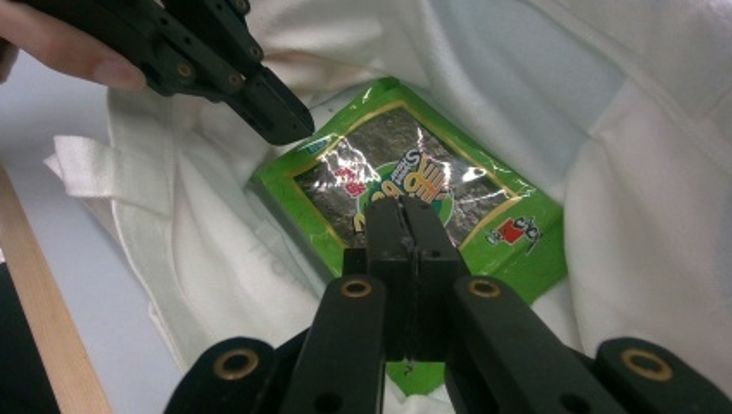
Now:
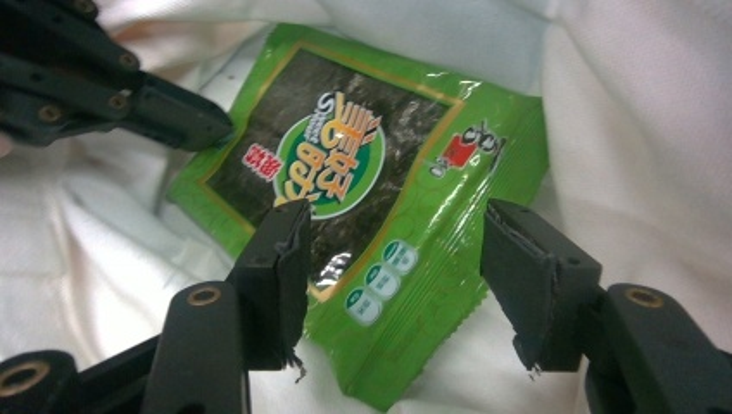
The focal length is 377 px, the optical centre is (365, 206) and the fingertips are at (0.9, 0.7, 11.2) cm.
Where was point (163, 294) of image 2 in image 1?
[248, 256]
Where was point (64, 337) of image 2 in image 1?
[165, 267]
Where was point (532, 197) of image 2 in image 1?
[554, 282]
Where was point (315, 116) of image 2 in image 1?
[401, 163]
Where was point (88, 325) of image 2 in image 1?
[178, 262]
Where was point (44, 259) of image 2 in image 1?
[160, 202]
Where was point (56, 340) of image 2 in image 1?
[159, 263]
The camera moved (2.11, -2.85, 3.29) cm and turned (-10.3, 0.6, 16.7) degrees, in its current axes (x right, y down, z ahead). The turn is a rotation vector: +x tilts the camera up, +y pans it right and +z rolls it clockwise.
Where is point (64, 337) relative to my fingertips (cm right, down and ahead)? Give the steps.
Match in image 1: (165, 267)
Lens distortion: small
Corrected for the turn = (165, 267) rotated by (10.3, -0.6, -16.7) degrees = (181, 254)
Shift in x = 181 - 64 = 117 px
Pixels from centre = 181 - 365 = -184 px
Depth = (focal length · move right - pixels from centre · move ahead) / shift = (377 · 2.11 - (-184) · 3.29) / 117 = (795.47 - (-605.36)) / 117 = 1400.83 / 117 = 12.0 cm
Right of the camera = (x - centre x) · depth / focal length = (64 - 365) · 12.0 / 377 = -9.6 cm
Down from the camera = (y - centre y) · depth / focal length = (337 - 206) · 12.0 / 377 = 4.2 cm
Offset = (right, down, depth) - fingertips = (-9.6, 4.2, 12.0) - (0.9, 0.7, 11.2) = (-10.5, 3.5, 0.8) cm
Would the fingertips close on that exact spot? no
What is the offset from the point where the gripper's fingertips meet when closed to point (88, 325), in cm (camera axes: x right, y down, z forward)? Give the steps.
Match in image 1: (178, 262)
Lens distortion: small
Corrected for the turn = (178, 262) rotated by (10.3, -0.6, -16.7) degrees = (191, 246)
Shift in x = 191 - 88 = 103 px
Pixels from centre = 191 - 365 = -174 px
Depth = (focal length · move right - pixels from centre · move ahead) / shift = (377 · 2.11 - (-174) · 3.29) / 103 = (795.47 - (-572.46)) / 103 = 1367.93 / 103 = 13.3 cm
Right of the camera = (x - centre x) · depth / focal length = (88 - 365) · 13.3 / 377 = -9.8 cm
Down from the camera = (y - centre y) · depth / focal length = (325 - 206) · 13.3 / 377 = 4.2 cm
Offset = (right, down, depth) - fingertips = (-9.8, 4.2, 13.3) - (0.9, 0.7, 11.2) = (-10.7, 3.5, 2.1) cm
Would the fingertips close on that exact spot? no
